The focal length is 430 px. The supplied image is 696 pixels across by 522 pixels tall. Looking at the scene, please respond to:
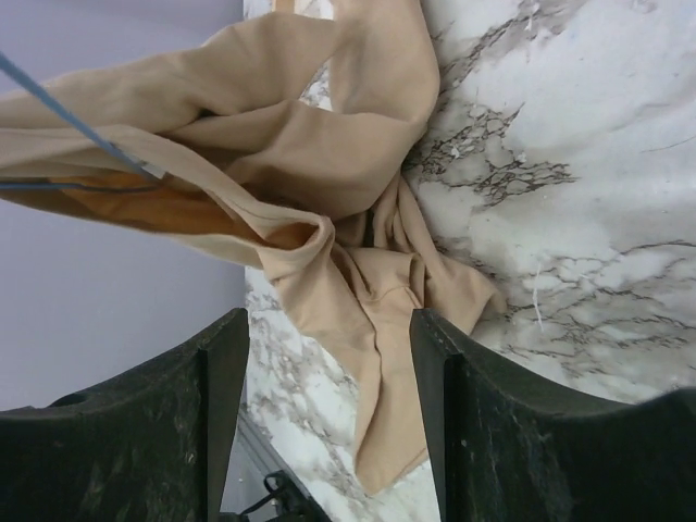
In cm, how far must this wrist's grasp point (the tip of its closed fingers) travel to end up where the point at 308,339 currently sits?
37.6

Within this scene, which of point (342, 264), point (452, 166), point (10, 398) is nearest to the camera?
point (452, 166)

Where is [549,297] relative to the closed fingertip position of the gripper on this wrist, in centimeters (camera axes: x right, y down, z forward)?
(12.2, 0.2, 9.6)

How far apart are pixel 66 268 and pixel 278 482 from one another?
43.0 cm

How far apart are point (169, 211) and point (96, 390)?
0.639 ft

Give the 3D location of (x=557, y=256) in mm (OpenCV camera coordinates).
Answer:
(117, -4, 240)

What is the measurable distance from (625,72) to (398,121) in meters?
0.13

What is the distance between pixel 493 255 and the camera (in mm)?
278

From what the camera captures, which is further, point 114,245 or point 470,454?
point 114,245

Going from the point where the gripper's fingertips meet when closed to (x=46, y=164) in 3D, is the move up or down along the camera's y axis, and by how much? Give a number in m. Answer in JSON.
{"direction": "up", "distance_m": 0.063}

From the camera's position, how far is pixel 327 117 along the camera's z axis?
290mm

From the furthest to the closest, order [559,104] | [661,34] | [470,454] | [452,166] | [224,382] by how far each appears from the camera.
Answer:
[452,166] → [559,104] → [661,34] → [224,382] → [470,454]

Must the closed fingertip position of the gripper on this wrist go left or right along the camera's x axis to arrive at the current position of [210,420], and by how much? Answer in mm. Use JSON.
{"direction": "left", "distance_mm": 27}

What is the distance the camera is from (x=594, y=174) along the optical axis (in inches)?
8.68

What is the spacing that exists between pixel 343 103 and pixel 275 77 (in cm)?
14.0

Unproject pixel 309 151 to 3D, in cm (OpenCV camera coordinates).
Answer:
(-2.7, -7.4, 28.6)

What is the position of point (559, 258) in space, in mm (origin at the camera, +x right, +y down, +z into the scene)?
(118, -3, 239)

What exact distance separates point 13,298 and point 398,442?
21.95 inches

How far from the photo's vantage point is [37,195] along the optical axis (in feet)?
0.69

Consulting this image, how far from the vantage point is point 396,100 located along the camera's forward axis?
0.31 meters

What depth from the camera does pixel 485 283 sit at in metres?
0.26

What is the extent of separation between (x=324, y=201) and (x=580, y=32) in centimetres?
18.5

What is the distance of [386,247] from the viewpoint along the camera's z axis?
340 mm

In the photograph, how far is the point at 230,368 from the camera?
12.0 centimetres

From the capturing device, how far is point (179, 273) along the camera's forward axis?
69.2 cm

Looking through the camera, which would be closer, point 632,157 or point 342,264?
point 632,157
